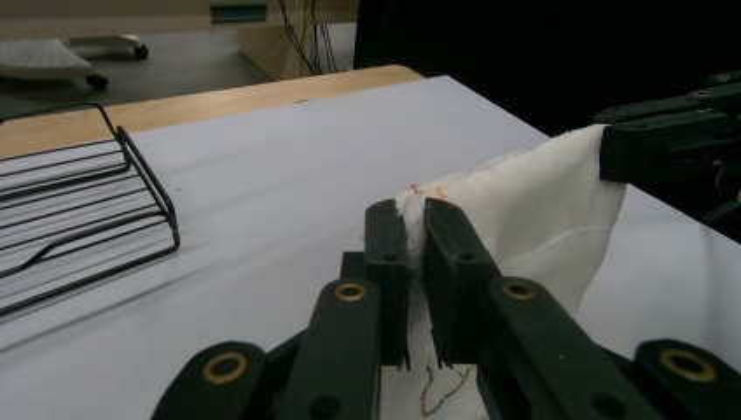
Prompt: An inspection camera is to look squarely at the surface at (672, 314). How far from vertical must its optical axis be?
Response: about 0°

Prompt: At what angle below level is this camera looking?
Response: about 41°

